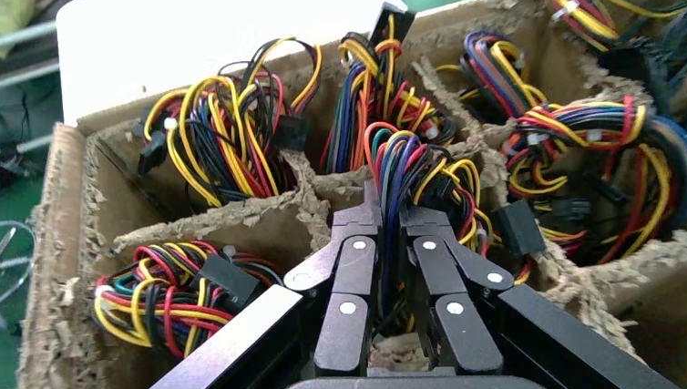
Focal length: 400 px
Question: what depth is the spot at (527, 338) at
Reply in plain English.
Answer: Around 87mm.

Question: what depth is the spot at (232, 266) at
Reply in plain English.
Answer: Around 166mm.

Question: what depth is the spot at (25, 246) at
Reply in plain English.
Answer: Around 1401mm.

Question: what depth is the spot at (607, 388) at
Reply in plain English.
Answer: Around 69mm.

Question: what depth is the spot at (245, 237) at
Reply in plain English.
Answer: Around 190mm.

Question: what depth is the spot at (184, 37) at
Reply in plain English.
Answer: Around 727mm.

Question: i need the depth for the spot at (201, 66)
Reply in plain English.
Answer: Estimated at 679mm.

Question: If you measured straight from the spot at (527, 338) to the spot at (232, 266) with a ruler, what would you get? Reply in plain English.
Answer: Around 117mm, point to point.

